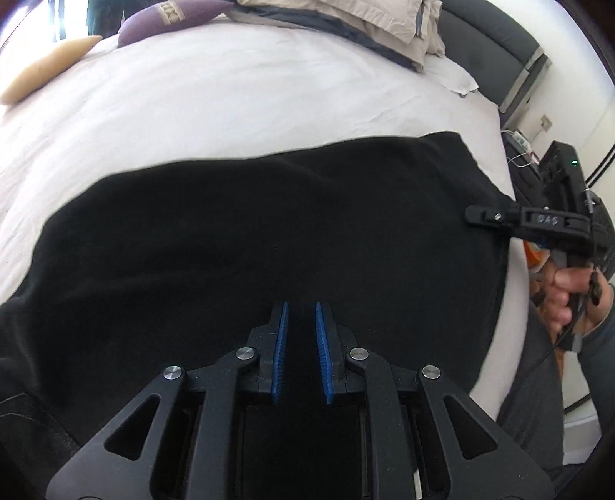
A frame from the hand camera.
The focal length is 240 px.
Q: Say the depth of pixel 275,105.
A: 25.8 centimeters.
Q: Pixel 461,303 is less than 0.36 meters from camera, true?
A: Yes.
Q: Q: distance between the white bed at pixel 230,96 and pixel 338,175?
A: 20.1 centimeters.
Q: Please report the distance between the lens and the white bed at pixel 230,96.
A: 25.2 centimeters.
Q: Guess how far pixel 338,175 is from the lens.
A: 17.7 centimeters.
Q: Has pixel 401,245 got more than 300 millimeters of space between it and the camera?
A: No.
